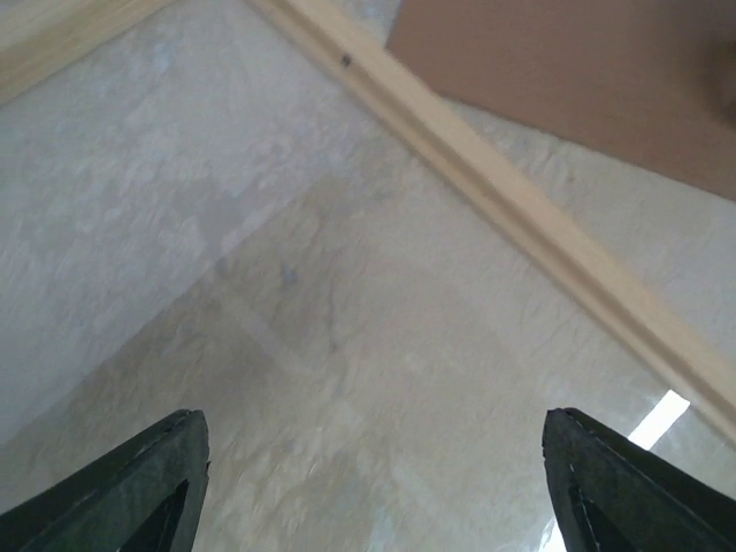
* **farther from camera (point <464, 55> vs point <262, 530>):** Point <464, 55>
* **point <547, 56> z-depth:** 241 millimetres
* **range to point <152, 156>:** 189 millimetres
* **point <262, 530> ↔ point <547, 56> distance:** 263 millimetres
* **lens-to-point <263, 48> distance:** 213 millimetres
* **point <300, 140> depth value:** 203 millimetres
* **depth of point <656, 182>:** 232 millimetres
